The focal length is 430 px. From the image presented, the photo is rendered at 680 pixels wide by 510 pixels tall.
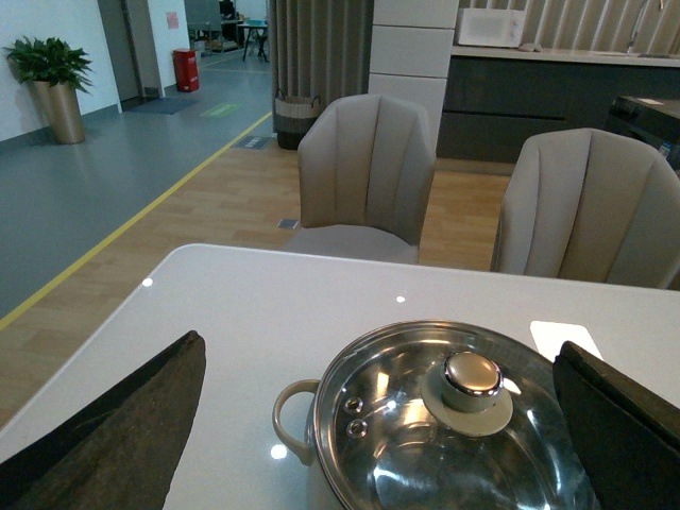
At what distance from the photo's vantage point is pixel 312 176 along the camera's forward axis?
1.41 meters

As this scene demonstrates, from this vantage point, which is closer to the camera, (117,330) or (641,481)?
(641,481)

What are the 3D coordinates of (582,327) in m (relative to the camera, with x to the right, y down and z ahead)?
(0.386, 0.105, 0.668)

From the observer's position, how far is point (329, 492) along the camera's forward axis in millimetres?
302

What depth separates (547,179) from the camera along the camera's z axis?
107.7 centimetres

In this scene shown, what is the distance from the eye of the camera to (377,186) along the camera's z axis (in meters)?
1.43

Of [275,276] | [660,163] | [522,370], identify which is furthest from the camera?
[660,163]

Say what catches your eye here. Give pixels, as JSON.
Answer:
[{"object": "pot", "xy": [292, 420]}]

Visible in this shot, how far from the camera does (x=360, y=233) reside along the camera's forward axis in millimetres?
1551

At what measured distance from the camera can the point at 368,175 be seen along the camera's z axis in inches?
56.12

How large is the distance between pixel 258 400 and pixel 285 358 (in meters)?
0.08

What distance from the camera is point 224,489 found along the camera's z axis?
1.375 ft

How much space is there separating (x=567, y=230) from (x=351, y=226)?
28.65 inches

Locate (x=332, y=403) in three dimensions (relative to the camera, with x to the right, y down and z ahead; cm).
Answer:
(-0.7, 12.2, 36.5)

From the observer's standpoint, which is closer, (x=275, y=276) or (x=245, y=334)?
(x=245, y=334)

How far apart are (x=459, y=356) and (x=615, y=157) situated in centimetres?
100.7

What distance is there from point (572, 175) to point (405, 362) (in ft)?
2.98

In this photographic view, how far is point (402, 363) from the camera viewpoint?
41.0 cm
